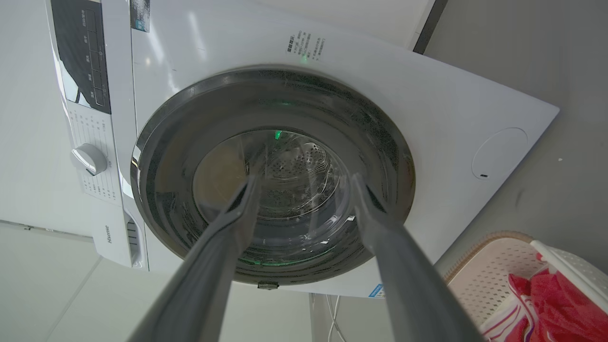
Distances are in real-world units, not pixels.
measured distance the spot at pixel (152, 191) to the spot at pixel (127, 196)	4 inches
straight-line distance the spot at pixel (112, 132) to the spot at pixel (460, 152)	25 inches
the spot at pixel (113, 54) ↔ the spot at pixel (563, 166) distance	30 inches
the spot at pixel (113, 54) or the spot at pixel (533, 66) in front	The spot at pixel (113, 54)
sensor-to-spot at pixel (563, 166) distance	15 inches
the spot at pixel (127, 196) distance to camera	18 inches
